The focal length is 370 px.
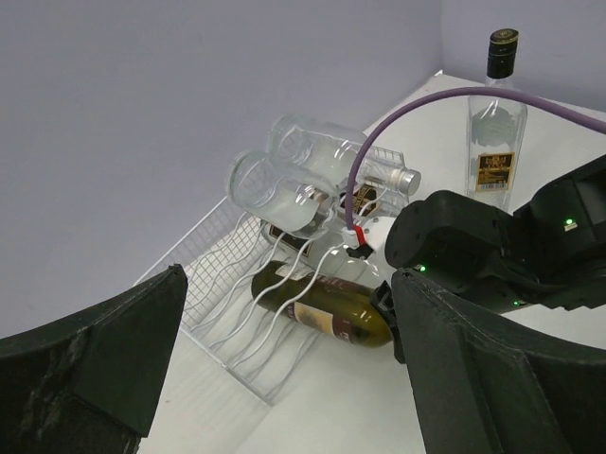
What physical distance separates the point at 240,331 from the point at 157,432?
0.177m

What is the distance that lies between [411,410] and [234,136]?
0.502 meters

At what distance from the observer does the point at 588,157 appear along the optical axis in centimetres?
61.2

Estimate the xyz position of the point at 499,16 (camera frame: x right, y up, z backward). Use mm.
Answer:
(387, 429, -731)

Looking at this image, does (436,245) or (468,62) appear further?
(468,62)

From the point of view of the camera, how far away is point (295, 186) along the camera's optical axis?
0.547 metres

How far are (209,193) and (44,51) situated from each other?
30.8 cm

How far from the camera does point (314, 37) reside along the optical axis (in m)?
0.656

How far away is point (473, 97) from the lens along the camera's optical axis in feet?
1.558

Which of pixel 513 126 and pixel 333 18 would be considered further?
pixel 333 18

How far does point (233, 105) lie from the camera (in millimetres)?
620

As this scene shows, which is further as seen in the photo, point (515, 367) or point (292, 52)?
point (292, 52)

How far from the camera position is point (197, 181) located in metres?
0.642

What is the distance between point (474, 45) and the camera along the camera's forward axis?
2.652ft

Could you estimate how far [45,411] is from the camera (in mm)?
70

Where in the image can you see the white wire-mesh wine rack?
[220, 270]

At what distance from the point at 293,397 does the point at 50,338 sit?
46.1cm

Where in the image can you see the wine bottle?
[327,310]

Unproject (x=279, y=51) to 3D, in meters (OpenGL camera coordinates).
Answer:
(-0.044, 0.306, -0.626)
